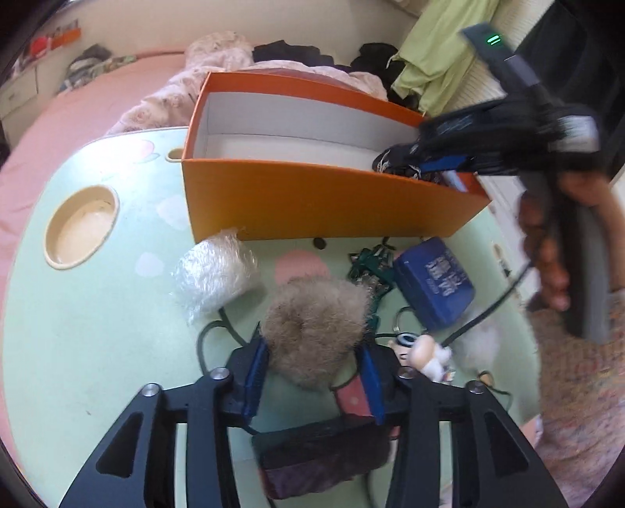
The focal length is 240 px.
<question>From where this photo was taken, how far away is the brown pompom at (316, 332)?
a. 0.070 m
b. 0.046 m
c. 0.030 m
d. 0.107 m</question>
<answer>d</answer>
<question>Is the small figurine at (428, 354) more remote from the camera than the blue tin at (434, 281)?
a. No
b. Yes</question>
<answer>a</answer>
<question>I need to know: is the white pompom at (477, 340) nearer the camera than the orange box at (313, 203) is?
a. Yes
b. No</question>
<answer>b</answer>
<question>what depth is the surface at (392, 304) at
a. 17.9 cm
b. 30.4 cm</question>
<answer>a</answer>
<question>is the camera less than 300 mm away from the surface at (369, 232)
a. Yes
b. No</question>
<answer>a</answer>
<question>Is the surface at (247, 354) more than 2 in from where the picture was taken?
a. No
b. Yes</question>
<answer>b</answer>
